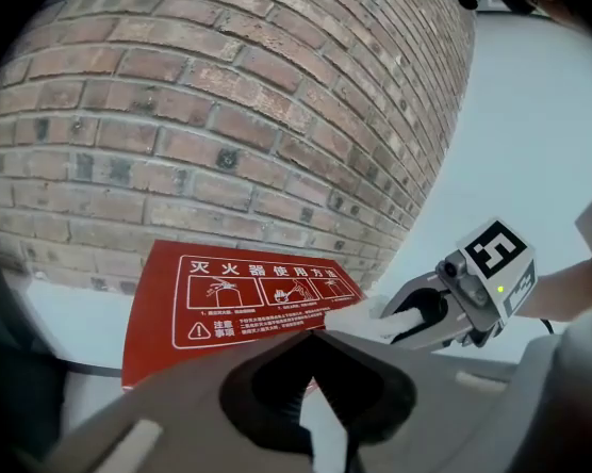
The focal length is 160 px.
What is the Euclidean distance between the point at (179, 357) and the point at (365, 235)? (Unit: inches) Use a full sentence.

The distance from the point at (179, 357) to the point at (365, 235) is 22.3 in.

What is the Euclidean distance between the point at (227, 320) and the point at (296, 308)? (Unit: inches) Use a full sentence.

The distance from the point at (227, 320) to the point at (296, 308) is 3.4 in.

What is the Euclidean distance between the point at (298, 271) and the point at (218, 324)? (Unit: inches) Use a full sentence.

The distance from the point at (298, 271) to the point at (218, 324) is 6.3 in.

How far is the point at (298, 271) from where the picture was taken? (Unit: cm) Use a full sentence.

The point at (298, 271) sits 27.0 cm from the camera.

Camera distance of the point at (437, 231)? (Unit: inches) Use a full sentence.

The point at (437, 231) sits 23.1 in from the camera.

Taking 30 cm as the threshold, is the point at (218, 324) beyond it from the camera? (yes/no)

no

